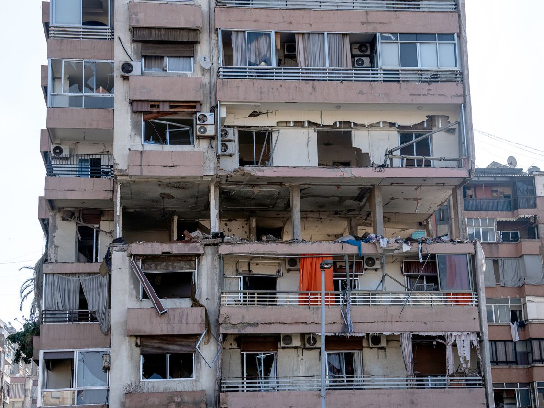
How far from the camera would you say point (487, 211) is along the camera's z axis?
5025 cm

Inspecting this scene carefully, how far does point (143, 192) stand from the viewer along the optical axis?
31544 millimetres

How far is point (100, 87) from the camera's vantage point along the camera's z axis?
33049 mm

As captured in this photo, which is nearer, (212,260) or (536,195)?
(212,260)

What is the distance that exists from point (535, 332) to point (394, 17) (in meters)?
23.4

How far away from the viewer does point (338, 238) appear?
32899 mm

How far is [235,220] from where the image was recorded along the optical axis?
3513 cm

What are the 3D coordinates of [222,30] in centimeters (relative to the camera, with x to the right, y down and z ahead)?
(-186, -656, 3115)

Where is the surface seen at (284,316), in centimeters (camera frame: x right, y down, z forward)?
(45, 389, 2855)

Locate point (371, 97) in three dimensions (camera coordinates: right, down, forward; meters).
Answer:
(3.73, -3.99, 30.93)

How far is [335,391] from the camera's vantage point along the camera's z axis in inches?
1102

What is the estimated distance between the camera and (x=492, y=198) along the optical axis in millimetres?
50996

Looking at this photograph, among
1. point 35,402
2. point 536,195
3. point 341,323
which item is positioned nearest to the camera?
point 341,323

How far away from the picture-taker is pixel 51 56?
1268 inches

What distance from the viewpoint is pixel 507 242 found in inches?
1947

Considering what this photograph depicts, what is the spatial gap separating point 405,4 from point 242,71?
23.5ft

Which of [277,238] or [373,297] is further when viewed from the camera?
[277,238]

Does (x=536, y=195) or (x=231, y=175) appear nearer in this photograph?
(x=231, y=175)

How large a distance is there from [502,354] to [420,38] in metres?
22.6

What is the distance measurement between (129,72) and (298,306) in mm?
10710

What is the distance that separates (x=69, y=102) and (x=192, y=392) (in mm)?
12578

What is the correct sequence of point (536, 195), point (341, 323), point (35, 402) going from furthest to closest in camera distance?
point (536, 195), point (35, 402), point (341, 323)

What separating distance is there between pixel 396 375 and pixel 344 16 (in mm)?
13671
